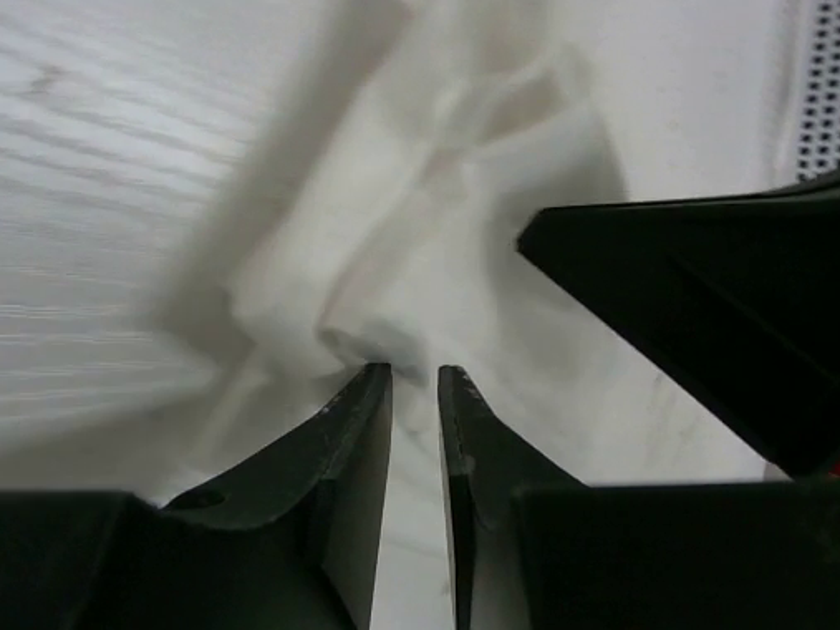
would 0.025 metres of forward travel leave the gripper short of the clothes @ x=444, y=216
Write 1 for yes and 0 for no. 1
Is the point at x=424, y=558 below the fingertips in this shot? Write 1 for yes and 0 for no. 1
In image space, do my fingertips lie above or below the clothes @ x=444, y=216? below
